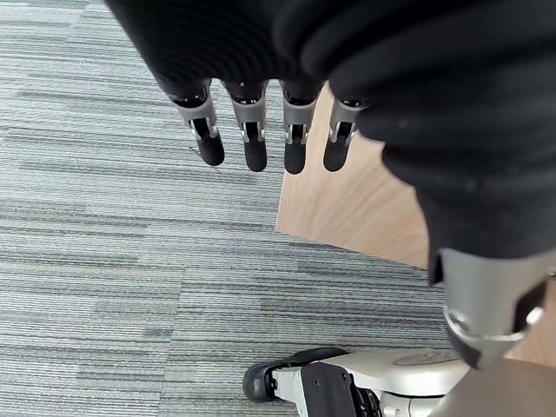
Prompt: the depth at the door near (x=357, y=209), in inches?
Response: 14.2 inches.

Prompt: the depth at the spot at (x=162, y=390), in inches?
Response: 17.1 inches.

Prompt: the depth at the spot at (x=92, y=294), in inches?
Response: 18.9 inches.

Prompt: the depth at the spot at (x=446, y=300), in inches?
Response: 3.3 inches.

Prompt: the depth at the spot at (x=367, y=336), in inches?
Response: 19.5 inches.

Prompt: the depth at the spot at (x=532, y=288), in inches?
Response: 2.7 inches.

